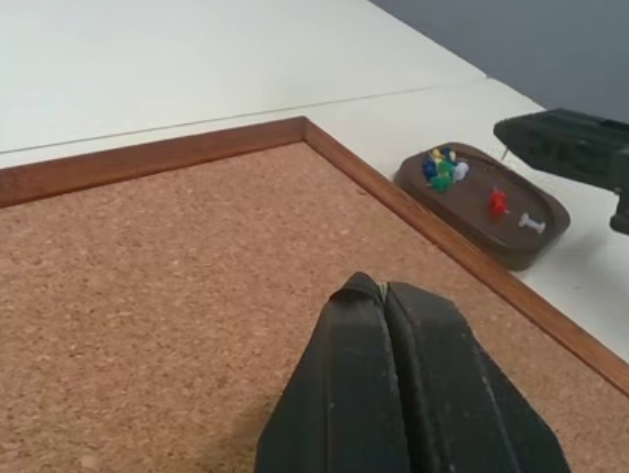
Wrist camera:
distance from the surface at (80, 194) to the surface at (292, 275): 82 mm.
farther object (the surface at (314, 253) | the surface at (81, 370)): The surface at (314, 253).
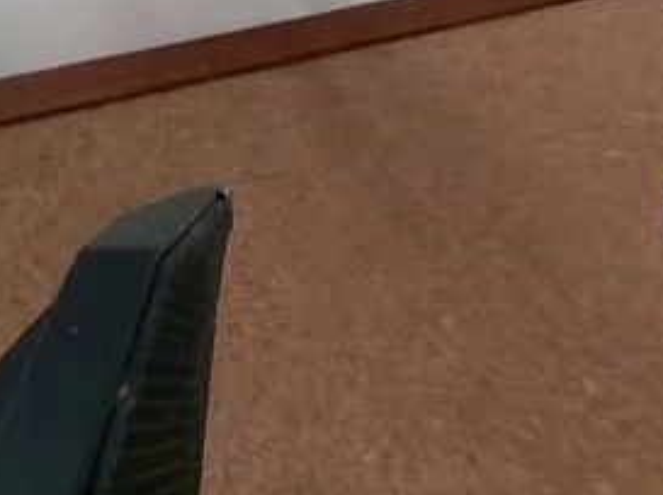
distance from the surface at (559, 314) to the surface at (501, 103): 77 mm.
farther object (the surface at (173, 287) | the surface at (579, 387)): The surface at (579, 387).
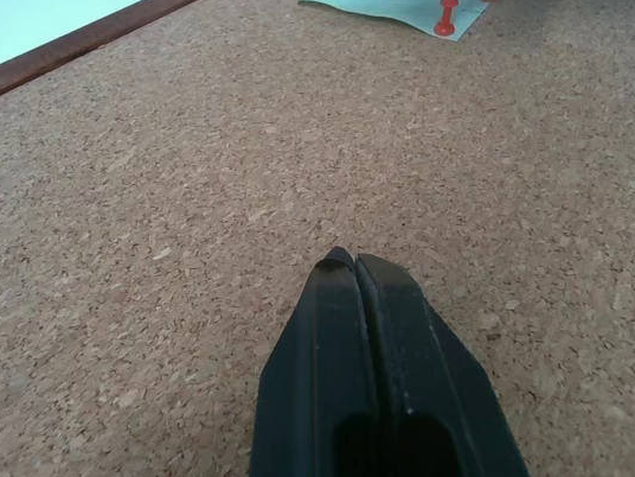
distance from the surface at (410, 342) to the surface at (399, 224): 53 mm.
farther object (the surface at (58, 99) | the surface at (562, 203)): The surface at (58, 99).
